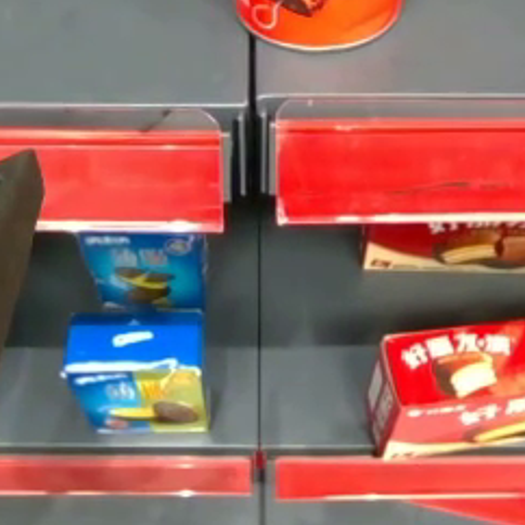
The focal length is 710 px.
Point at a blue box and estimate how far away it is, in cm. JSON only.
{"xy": [133, 354], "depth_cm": 45.4}
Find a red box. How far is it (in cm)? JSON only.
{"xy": [480, 385], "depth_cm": 46.3}
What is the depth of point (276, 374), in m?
0.555
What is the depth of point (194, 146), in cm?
24.4
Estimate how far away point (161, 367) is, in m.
0.449
